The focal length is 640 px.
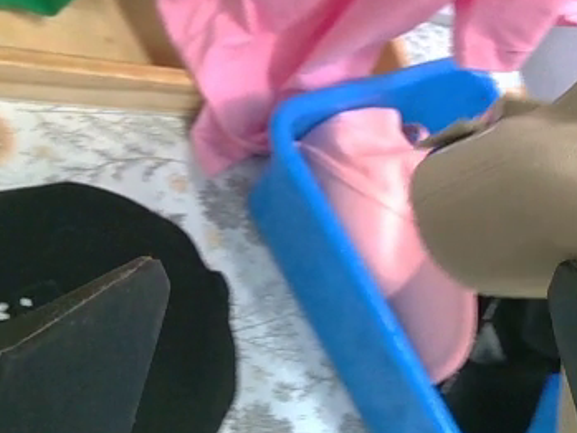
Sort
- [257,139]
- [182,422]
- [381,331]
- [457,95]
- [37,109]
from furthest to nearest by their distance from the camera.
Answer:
[457,95] > [257,139] > [37,109] > [381,331] > [182,422]

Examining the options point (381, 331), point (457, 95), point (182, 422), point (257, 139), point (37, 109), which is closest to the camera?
point (182, 422)

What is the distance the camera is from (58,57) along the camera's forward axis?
20.08 inches

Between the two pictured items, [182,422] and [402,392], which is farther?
[402,392]

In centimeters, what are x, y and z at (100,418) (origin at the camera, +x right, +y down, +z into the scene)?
(-3.3, 3.6, 12.0)

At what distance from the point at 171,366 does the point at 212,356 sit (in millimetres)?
26

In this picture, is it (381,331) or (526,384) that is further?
(526,384)

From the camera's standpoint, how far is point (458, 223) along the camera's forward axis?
16.0 centimetres

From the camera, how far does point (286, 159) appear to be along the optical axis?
486 millimetres

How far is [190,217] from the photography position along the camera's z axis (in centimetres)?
57.1

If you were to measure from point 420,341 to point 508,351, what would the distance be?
8.13 inches

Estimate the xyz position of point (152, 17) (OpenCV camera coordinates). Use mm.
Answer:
(-129, -192, 631)

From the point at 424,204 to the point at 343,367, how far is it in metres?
0.416

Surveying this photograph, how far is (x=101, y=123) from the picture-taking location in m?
0.565

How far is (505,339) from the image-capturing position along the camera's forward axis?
64.4cm

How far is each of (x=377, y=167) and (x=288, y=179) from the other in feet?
0.229

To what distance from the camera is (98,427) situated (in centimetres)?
11.9

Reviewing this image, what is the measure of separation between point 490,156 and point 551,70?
919 mm

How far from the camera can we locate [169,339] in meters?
0.274

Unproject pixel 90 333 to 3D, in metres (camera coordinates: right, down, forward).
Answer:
(-0.033, 0.020, 0.115)

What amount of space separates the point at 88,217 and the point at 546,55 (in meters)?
0.885

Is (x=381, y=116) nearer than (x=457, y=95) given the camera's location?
Yes

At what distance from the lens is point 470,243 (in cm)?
15.9
